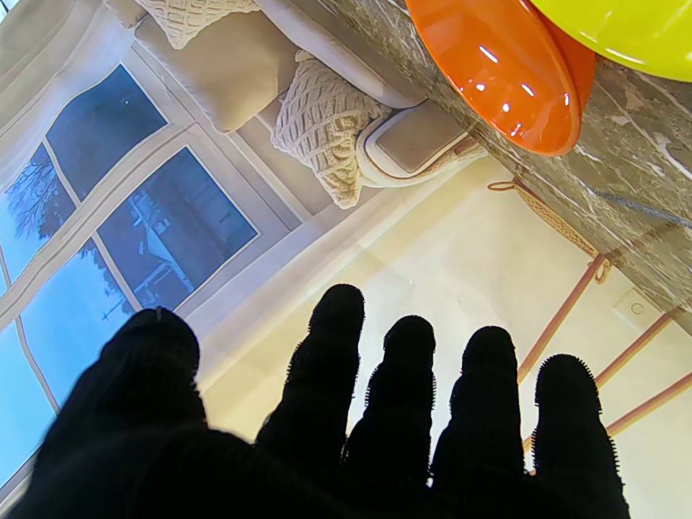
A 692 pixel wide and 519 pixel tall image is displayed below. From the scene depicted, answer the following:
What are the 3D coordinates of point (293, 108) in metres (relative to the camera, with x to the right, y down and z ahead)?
(-0.083, -0.240, 0.633)

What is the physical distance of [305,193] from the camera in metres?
0.579

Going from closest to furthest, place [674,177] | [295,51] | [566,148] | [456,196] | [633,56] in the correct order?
[633,56], [566,148], [674,177], [456,196], [295,51]

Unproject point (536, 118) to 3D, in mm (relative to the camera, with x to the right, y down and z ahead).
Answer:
(121, -89, 247)

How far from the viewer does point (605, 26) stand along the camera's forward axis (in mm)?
135

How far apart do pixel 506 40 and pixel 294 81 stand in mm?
481

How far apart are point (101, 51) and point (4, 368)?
587 millimetres

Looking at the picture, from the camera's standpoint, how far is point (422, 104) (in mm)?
574

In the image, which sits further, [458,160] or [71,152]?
[71,152]

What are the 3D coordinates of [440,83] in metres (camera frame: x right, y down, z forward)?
(0.114, -0.211, 0.474)

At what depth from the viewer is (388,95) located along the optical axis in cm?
58.9

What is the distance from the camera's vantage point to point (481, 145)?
541mm

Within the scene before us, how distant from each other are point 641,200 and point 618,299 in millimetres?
193

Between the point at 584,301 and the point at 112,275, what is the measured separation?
2.184 feet

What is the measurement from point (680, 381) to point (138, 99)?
88.4 centimetres

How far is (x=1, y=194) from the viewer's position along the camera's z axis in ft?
2.506

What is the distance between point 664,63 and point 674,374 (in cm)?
42.7

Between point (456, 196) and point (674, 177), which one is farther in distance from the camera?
point (456, 196)

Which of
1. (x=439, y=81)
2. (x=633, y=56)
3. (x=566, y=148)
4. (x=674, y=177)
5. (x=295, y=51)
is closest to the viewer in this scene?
(x=633, y=56)

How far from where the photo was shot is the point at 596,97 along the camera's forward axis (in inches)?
9.93

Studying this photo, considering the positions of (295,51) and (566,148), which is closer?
(566,148)

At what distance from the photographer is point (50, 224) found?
2.274 ft

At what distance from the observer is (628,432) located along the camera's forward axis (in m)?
0.404
